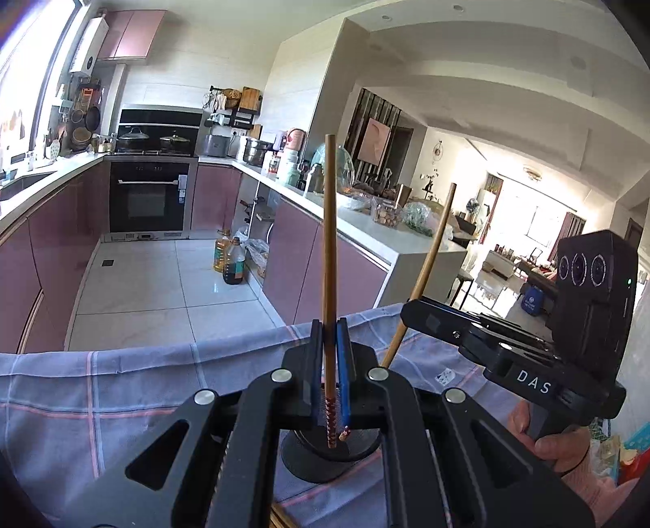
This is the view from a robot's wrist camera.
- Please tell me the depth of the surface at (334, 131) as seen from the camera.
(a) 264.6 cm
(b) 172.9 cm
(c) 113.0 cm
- b
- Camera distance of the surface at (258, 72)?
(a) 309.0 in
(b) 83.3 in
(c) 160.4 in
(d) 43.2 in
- b
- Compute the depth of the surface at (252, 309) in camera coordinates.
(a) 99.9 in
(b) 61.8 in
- b
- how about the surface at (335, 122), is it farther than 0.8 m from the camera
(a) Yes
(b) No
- a
